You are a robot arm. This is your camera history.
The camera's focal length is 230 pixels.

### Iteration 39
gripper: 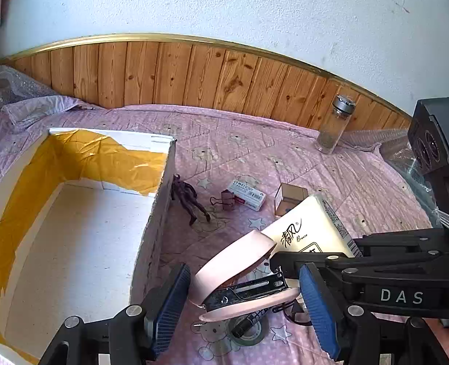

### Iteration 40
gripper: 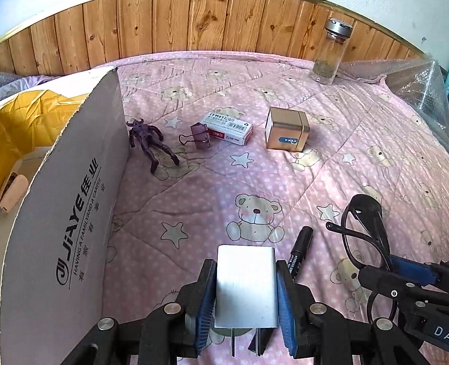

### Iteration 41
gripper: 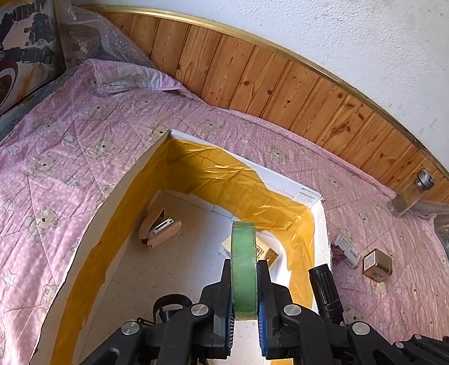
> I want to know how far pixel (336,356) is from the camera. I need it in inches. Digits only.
2.1
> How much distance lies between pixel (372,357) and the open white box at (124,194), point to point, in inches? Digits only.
9.4
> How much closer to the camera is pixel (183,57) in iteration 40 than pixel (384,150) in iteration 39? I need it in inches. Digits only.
9.0
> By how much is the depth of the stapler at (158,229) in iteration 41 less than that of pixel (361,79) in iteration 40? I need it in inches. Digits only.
12.3
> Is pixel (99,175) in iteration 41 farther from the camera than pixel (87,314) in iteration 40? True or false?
True
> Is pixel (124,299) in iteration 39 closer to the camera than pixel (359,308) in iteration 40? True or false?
False
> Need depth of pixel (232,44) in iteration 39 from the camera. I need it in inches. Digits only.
20.8
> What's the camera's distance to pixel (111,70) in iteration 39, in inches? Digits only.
21.1
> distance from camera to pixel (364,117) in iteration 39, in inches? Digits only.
26.8
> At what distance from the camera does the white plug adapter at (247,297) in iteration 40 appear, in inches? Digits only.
3.7
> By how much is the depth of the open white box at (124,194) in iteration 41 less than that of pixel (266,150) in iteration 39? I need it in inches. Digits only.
13.5
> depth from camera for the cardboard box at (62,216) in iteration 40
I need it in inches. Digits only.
4.7
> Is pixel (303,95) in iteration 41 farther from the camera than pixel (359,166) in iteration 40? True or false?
True
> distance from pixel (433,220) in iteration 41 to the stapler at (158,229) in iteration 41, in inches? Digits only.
39.9
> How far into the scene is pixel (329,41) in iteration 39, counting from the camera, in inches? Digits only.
20.5
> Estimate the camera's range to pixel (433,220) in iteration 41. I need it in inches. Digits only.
24.4
